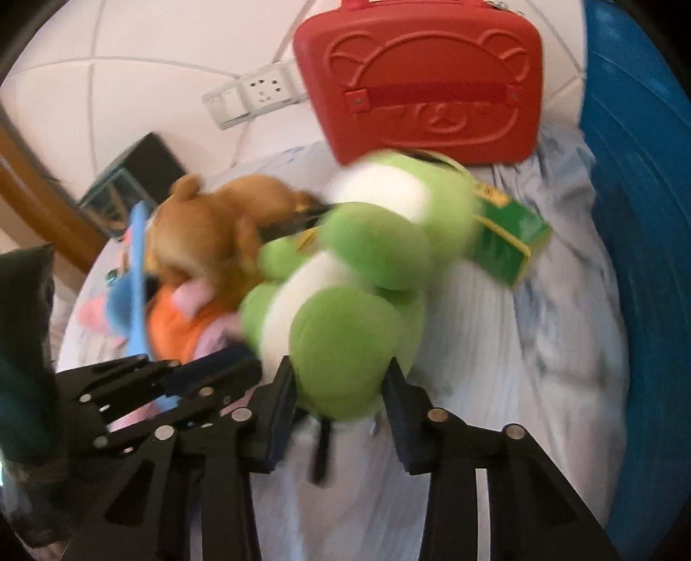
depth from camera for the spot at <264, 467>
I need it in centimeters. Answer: 6.4 cm
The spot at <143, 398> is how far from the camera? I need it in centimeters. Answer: 11.3 cm
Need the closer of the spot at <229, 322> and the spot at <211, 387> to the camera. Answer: The spot at <211, 387>
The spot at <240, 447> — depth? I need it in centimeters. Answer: 6.6 cm
